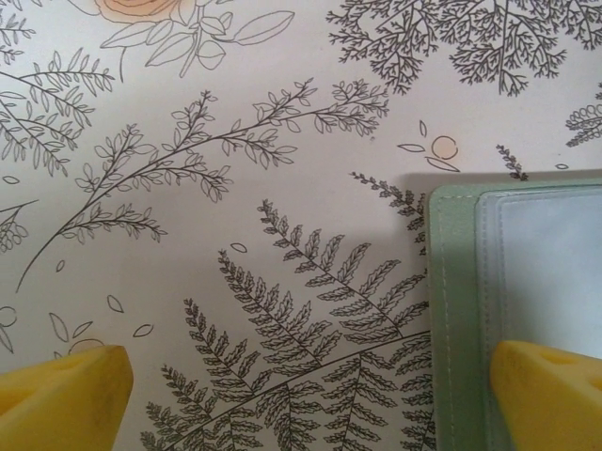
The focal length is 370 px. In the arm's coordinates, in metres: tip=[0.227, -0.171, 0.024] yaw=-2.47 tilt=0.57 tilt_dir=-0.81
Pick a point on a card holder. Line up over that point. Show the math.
Card holder: pixel (538, 249)
Going straight down, the gripper lands at: (313, 348)
Offset right in the picture ≈ 0.061 m
Offset up in the picture ≈ 0.027 m
Picture right, in the arm's axes = (cos(yaw), sin(yaw)) = (cos(-2.47), sin(-2.47)) = (-0.783, -0.622)
Picture up, in the arm's axes = (-sin(yaw), cos(yaw)) = (0.622, -0.783)
Move = offset right × picture right + offset up × picture up = 0.061 × (-0.783, -0.622) + 0.027 × (0.622, -0.783) = (-0.031, -0.059) m
Goal = tip + move = (0.227, -0.171) + (-0.031, -0.059) = (0.196, -0.230) m
Distance to move = √((-0.031)² + (-0.059)²) = 0.067 m
Lined up to begin with (within 0.02 m)? 0.067 ≥ 0.02, so no
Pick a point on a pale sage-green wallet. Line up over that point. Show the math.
Pale sage-green wallet: pixel (514, 248)
Going straight down, the gripper lands at: (313, 348)
Offset right in the picture ≈ 0.055 m
Offset up in the picture ≈ 0.028 m
Picture right, in the arm's axes = (cos(yaw), sin(yaw)) = (cos(-2.47), sin(-2.47)) = (-0.783, -0.622)
Picture up, in the arm's axes = (-sin(yaw), cos(yaw)) = (0.622, -0.783)
Move = offset right × picture right + offset up × picture up = 0.055 × (-0.783, -0.622) + 0.028 × (0.622, -0.783) = (-0.026, -0.056) m
Goal = tip + move = (0.227, -0.171) + (-0.026, -0.056) = (0.201, -0.227) m
Distance to move = √((-0.026)² + (-0.056)²) = 0.062 m
Lined up to begin with (within 0.02 m)? 0.062 ≥ 0.02, so no
